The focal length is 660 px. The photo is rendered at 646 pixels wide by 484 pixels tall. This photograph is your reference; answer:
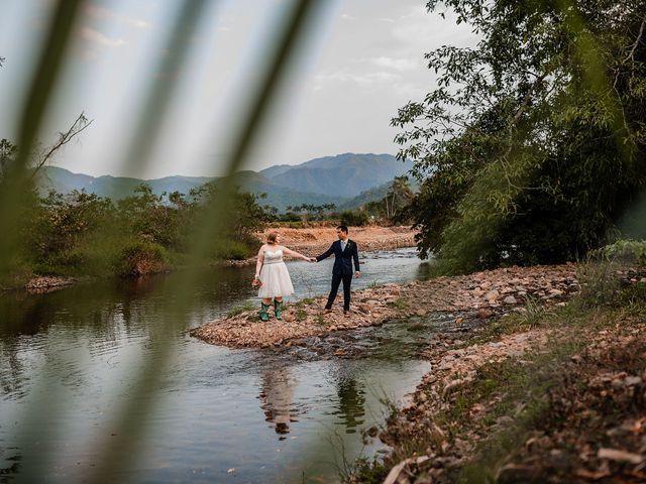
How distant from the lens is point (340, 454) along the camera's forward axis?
5770 mm

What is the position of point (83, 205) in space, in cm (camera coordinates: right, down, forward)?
(-21, -3, 57)

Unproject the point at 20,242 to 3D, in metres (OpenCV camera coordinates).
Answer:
(-0.24, 0.00, 0.53)

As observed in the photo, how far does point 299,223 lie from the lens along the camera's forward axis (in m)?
69.2

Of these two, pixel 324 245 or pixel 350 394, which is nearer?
pixel 350 394

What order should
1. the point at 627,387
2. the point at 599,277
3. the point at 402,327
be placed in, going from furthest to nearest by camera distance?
the point at 402,327 > the point at 599,277 > the point at 627,387

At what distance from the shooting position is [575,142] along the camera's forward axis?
13.8m

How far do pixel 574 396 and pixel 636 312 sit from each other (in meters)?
4.95

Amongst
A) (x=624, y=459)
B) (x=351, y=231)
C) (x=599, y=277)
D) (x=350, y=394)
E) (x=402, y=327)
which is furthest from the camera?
(x=351, y=231)

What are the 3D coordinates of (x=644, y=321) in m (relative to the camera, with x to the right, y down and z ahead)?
(3.52, 0.87, 7.18)

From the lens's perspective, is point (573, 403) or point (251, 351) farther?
point (251, 351)

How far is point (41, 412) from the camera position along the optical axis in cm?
55

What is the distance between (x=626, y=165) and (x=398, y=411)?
10487mm

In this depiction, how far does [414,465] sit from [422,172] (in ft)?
36.7

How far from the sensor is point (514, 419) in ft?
12.7

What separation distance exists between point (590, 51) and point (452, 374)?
18.0ft

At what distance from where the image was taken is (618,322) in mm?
7492

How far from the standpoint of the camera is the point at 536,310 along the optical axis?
1057 cm

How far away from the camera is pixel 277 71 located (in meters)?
0.47

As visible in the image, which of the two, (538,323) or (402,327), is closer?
(538,323)

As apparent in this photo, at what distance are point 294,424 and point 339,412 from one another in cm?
61

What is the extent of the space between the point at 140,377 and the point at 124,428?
0.04 m

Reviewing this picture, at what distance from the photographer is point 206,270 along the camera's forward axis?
0.53 m
